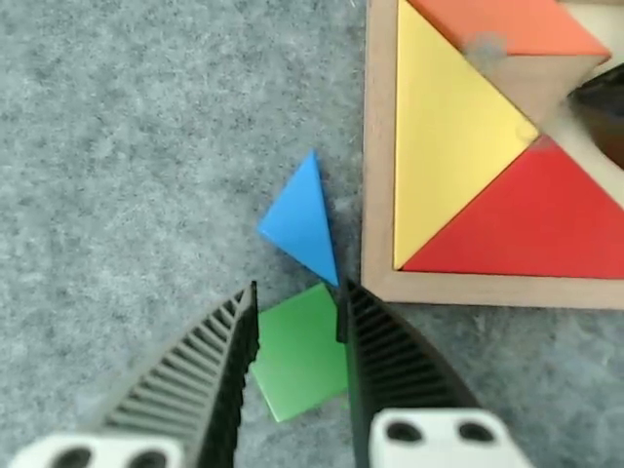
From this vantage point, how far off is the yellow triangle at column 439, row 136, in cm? I'd estimate 15.4 cm.
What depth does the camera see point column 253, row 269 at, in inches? I'd say 6.2 in.
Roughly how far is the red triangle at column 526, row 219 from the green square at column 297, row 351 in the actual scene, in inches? Estimated: 3.5 in.
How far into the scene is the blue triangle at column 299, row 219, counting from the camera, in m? It's about 0.152 m away.
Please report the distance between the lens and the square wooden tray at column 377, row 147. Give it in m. It's roughly 0.155 m from the lens.
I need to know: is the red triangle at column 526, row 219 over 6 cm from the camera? yes
